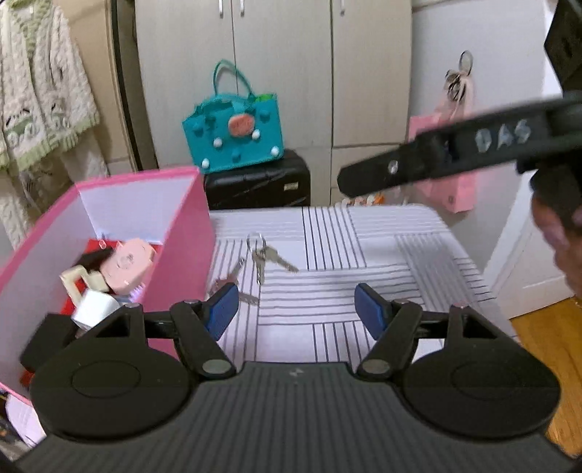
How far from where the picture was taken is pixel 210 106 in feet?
2.584

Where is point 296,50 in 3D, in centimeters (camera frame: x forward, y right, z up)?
(82.4, 0.7, 61.9)

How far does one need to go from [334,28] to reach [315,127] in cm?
40.3

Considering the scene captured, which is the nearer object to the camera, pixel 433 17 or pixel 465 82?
pixel 465 82

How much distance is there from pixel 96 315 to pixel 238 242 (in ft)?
0.686

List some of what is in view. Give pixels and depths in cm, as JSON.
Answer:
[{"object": "pale pink rounded gadget", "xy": [125, 264], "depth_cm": 26.8}, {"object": "white block", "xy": [95, 307], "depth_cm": 20.8}, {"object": "tabletop cloth", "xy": [363, 255], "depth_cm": 34.1}]

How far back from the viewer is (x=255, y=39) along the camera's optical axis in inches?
30.52

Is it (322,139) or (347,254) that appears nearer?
(347,254)

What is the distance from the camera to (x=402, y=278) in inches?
11.96

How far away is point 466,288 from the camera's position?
0.281m

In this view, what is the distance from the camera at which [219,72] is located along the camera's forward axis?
82.1 cm

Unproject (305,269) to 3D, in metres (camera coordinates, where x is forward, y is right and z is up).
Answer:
(0.323, 0.013, -0.053)

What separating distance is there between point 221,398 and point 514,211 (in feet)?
2.593

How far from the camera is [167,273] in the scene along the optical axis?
19.3cm

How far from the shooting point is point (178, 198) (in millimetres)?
315

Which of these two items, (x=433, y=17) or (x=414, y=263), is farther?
(x=433, y=17)

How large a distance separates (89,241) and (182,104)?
2.341 ft

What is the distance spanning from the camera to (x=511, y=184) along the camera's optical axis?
1.774 ft
